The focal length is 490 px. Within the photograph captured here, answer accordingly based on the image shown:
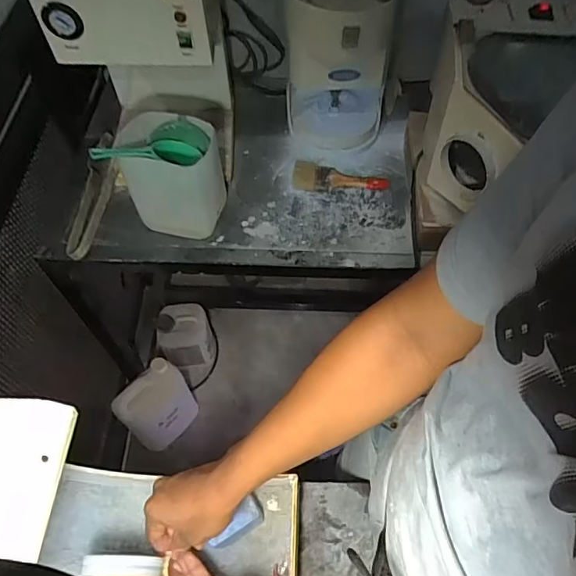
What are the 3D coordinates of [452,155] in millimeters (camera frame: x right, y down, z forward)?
(294, -233, 850)

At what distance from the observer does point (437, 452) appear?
34.6cm

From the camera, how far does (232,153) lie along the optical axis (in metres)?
1.03

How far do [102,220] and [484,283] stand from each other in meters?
0.79

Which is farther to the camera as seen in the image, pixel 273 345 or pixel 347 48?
pixel 273 345

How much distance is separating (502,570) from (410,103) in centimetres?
110.8

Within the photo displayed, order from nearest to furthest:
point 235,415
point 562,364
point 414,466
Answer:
point 562,364, point 414,466, point 235,415

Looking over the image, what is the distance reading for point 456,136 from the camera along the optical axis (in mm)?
762

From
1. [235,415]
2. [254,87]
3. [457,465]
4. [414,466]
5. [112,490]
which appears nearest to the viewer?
[457,465]

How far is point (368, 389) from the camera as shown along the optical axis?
1.430 ft

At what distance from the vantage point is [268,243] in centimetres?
93.5

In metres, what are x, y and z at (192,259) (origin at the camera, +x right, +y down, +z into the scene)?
(-0.170, -0.050, 0.914)

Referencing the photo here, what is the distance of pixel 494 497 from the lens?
0.987 feet

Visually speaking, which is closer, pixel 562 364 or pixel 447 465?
pixel 562 364

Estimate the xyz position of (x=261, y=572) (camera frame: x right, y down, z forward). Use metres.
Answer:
(-0.032, 0.365, 0.611)

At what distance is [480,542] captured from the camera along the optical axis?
30.5 cm

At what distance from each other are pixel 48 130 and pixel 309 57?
0.60 m

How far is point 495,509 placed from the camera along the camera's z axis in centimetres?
29.9

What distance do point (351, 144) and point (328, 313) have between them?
638mm

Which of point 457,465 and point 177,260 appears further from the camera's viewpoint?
point 177,260

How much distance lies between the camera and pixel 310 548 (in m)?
0.63

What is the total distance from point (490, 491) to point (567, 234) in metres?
0.17

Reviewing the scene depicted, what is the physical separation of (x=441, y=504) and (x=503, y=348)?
0.424ft
